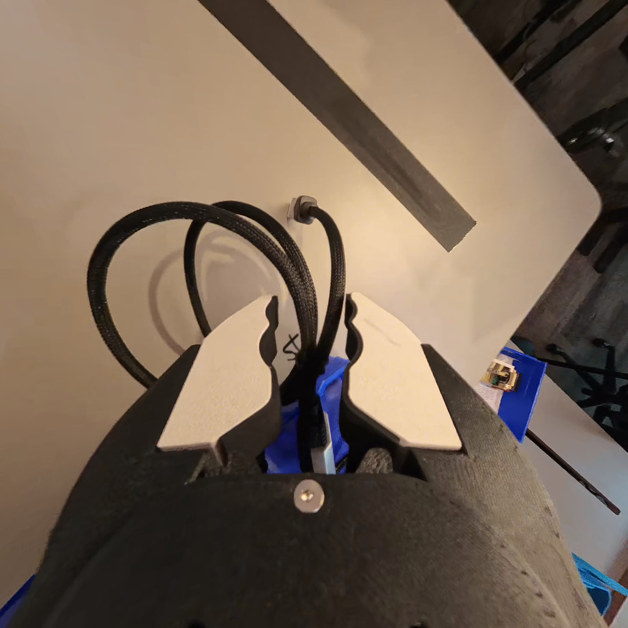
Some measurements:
What is the depth value of the dark grey strip at <340, 112>?
=> Looks like 25.8 centimeters.
Pick the farther one: pixel <563, 31> or pixel <45, 185>.
=> Pixel <563, 31>, it's more distant.
What's the as-the-crow-flies distance from pixel <164, 271> to the dark grey strip at <340, 112>?
=> I get 22.7 centimeters.
